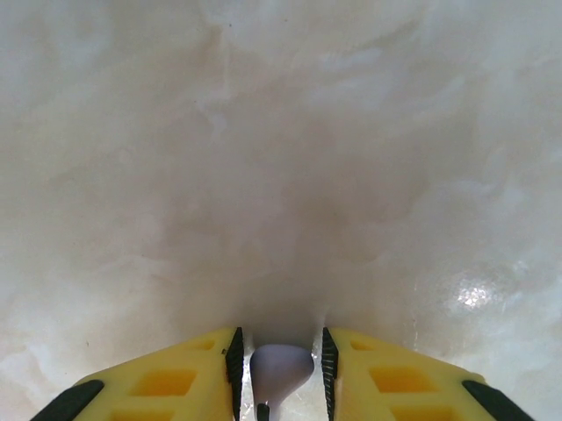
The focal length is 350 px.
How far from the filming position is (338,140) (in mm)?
81

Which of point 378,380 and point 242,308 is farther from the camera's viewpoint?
point 242,308

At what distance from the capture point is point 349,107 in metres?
0.079

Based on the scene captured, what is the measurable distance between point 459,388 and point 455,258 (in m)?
0.035

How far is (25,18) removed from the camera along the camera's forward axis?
0.078m

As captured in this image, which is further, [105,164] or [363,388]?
[105,164]

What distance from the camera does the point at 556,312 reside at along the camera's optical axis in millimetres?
88

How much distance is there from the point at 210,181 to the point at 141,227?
0.022m

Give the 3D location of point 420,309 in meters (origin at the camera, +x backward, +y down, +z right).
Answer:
(-0.090, 0.025, 0.036)

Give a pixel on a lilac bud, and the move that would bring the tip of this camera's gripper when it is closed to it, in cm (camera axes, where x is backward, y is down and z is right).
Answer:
(281, 367), offset (0.5, 0.4, -0.1)

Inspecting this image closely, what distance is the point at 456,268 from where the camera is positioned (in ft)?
0.284

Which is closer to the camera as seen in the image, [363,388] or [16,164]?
[363,388]

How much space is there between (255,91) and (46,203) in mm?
61

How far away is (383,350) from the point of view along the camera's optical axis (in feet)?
0.245

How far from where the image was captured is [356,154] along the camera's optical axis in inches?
3.20

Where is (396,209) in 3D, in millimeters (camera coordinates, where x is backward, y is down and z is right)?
(-84, -1, 28)

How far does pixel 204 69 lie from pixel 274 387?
0.263 ft

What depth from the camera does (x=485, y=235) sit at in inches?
3.32
